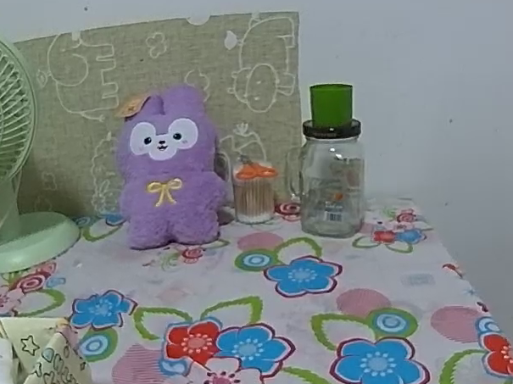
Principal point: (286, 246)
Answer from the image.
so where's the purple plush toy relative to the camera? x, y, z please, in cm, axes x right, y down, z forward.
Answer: (-15.0, -15.0, 65.5)
